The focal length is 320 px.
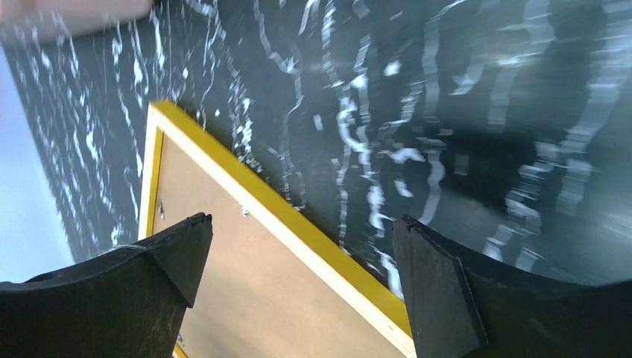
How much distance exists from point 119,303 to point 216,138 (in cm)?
21.4

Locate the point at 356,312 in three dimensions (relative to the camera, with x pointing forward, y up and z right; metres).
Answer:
(0.237, -0.096, 0.029)

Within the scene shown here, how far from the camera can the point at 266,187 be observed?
0.254m

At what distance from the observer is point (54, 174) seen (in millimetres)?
581

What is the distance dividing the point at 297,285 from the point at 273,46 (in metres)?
0.184

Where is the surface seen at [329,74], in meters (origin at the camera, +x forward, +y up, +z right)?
(0.198, 0.066, 0.008)

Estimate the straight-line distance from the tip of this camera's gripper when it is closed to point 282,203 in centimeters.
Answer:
9.9

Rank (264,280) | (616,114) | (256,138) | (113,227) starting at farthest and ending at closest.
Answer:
(113,227)
(264,280)
(256,138)
(616,114)

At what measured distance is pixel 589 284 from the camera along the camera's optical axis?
149mm

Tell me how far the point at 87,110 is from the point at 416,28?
0.431 meters

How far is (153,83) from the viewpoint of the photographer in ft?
1.019

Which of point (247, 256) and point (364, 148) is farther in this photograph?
point (247, 256)

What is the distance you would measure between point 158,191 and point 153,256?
0.284 m

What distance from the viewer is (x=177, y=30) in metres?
0.268

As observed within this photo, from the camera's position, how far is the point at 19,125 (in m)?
0.577

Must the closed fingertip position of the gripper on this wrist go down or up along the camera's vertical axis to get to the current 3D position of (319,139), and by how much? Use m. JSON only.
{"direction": "up", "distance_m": 0.046}

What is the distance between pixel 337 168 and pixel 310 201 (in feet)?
0.122

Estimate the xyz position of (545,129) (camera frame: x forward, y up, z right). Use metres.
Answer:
(0.142, 0.024, 0.102)

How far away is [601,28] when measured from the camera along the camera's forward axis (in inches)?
4.87

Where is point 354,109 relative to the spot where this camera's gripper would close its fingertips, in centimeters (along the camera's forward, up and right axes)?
(4.5, 6.2, 3.1)

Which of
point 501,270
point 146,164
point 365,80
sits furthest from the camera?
point 146,164

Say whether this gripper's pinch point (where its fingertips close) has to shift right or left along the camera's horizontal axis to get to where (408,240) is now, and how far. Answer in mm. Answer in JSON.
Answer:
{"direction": "right", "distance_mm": 43}

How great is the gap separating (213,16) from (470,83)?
18.9cm

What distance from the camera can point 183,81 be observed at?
0.283 meters

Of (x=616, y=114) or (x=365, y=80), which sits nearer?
(x=616, y=114)

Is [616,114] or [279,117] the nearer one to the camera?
[616,114]

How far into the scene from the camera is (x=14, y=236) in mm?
600
